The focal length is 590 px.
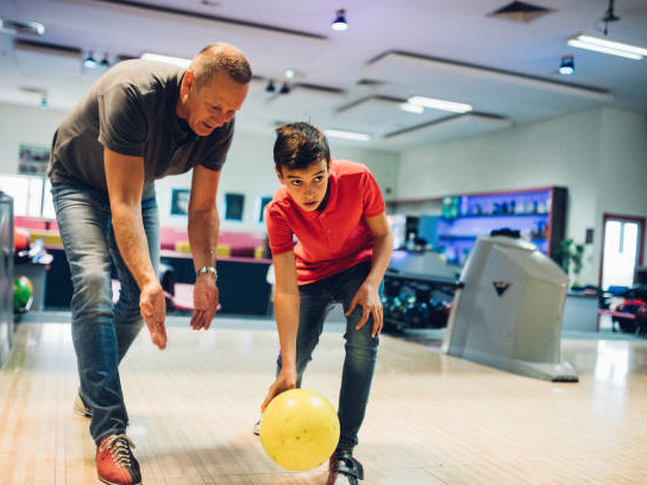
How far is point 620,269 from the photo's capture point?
9.83 m

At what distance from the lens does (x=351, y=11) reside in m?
6.30

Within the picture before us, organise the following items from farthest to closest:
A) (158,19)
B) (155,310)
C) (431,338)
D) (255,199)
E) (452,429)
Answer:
(255,199)
(158,19)
(431,338)
(452,429)
(155,310)

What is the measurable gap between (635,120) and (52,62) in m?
9.13

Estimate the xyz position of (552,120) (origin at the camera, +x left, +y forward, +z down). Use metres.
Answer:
(-3.93, 10.21, -2.10)

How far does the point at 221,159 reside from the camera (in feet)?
6.61

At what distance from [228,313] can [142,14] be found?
3637 millimetres

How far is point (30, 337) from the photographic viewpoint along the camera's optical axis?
151 inches

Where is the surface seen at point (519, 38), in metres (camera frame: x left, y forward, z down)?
(-2.23, 6.76, -2.32)

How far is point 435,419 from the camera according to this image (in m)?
2.58

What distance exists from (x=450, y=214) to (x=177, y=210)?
19.3ft

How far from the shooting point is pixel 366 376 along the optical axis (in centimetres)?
182

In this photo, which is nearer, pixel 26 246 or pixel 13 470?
pixel 13 470

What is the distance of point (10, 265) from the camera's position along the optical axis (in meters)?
3.16

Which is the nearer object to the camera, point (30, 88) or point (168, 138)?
point (168, 138)

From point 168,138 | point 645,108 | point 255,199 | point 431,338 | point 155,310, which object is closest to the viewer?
point 155,310

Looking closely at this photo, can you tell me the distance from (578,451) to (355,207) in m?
1.30

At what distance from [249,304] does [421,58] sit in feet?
12.7

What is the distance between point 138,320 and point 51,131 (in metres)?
11.7

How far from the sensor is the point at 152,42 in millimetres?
7547

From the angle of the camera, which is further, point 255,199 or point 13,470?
point 255,199

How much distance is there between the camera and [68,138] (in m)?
1.86

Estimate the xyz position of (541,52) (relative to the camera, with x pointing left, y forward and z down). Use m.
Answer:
(-2.64, 7.18, -2.30)
